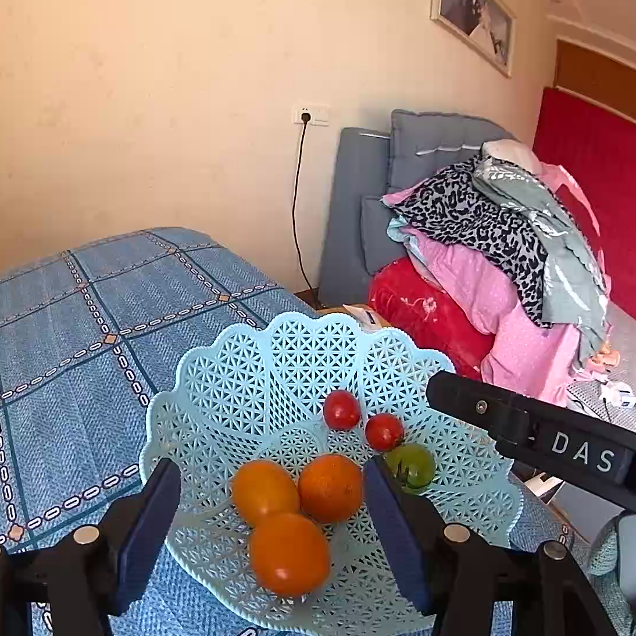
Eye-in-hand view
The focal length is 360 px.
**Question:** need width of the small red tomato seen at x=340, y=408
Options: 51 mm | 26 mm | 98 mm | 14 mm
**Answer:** 26 mm

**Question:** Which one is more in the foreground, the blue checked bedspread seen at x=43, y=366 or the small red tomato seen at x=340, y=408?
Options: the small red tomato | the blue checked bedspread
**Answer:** the small red tomato

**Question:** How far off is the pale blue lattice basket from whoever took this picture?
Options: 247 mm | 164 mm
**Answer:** 247 mm

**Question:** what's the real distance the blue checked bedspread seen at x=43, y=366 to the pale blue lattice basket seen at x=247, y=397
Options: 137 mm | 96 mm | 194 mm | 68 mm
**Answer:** 194 mm

